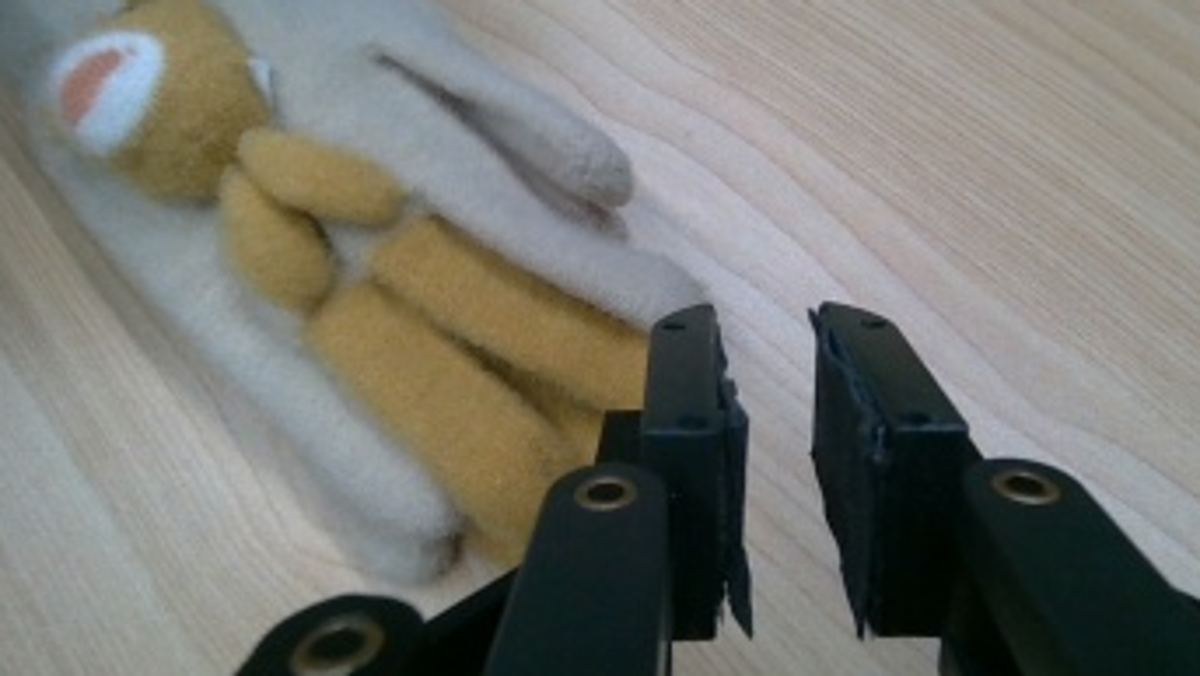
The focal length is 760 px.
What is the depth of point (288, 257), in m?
0.143
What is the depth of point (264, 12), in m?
0.162
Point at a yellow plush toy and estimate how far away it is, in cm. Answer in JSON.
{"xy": [484, 362], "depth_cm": 15.5}
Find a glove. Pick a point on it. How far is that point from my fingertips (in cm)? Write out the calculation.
Where the fingertips would meet: at (762, 359), depth ≈ 11.2 cm
Glove: at (355, 225), depth ≈ 14.8 cm
Forward = object depth − fingertip depth = 14.8 − 11.2 = 3.6 cm
Right of the fingertips ≈ -7.6 cm
Down from the fingertips ≈ -2.4 cm
Straight-line distance = √(forward² + right² + down²) = √(3.6² + (-7.6)² + (-2.4)²) = 8.7 cm
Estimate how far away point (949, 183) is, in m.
0.198
